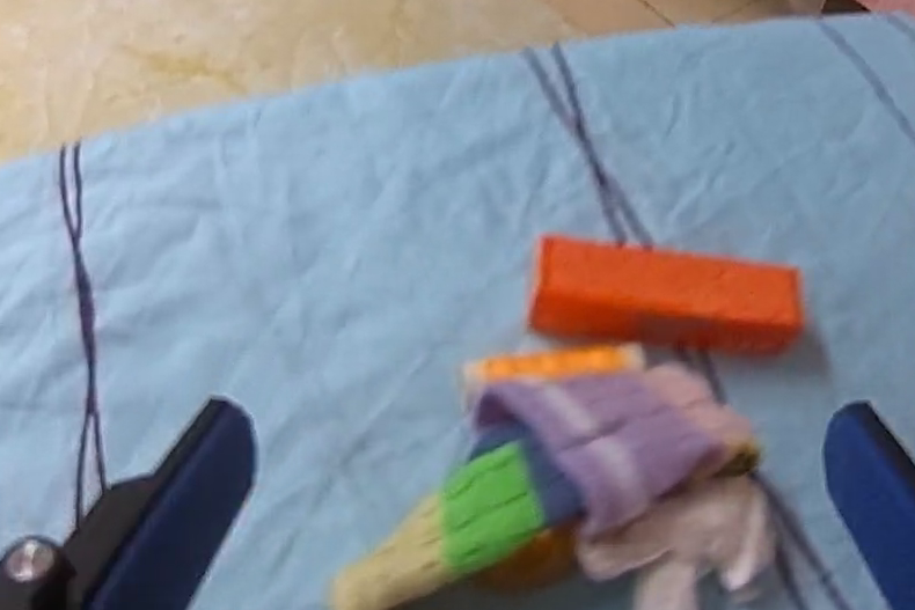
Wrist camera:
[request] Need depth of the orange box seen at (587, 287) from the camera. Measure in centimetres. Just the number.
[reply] 22.1
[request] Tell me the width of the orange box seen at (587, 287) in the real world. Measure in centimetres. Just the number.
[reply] 3.0
